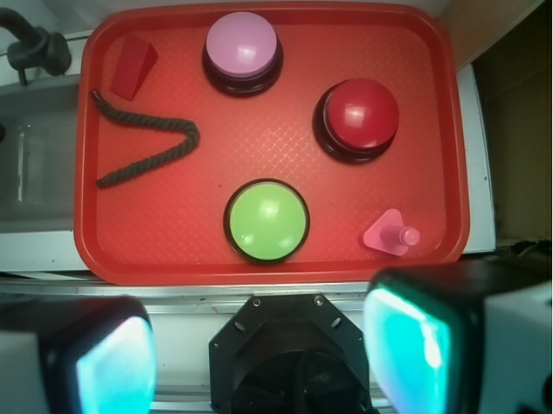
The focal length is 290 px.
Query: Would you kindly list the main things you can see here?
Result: There is a red tray, three domed buttons in lilac, red and green, a dark rope, a red wedge-shaped piece, a pink triangular piece with a peg, a dark faucet, a grey sink and parts of a gripper.
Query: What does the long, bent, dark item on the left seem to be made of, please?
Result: Braided cord or fabric
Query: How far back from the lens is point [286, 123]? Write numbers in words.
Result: thirty centimetres
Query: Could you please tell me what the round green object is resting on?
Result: The round green object is resting on a red tray.
